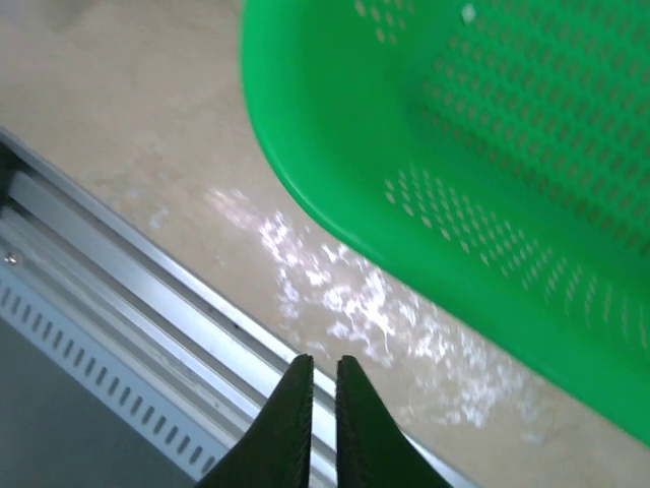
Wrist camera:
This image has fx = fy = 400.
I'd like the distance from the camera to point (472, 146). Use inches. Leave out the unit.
7.7
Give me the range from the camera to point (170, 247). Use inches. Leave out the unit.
10.0
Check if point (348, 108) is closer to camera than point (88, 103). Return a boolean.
True
